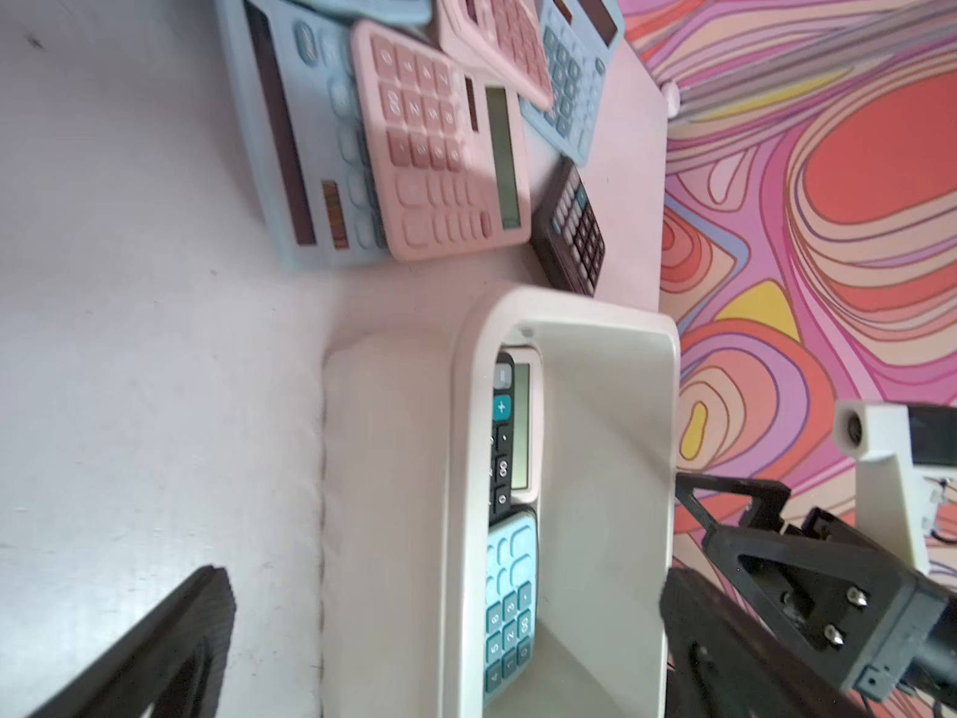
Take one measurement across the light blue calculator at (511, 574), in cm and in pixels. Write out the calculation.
Physical size ≈ 12.2 cm
Edge pixels: (508, 684), (513, 514)
Size in pixels = sqrt((513 - 508)^2 + (684 - 514)^2) = 170 px
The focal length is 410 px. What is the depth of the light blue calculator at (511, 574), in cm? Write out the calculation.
Distance from the camera = focal length * physical size / size in pixels = 410 * 12.2 / 170 = 29.4 cm
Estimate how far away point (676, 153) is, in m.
0.72
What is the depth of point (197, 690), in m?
0.08
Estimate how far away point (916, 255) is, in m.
0.52
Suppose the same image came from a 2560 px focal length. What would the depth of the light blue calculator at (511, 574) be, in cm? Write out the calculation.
Distance from the camera = focal length * physical size / size in pixels = 2560 * 12.2 / 170 = 183.7 cm
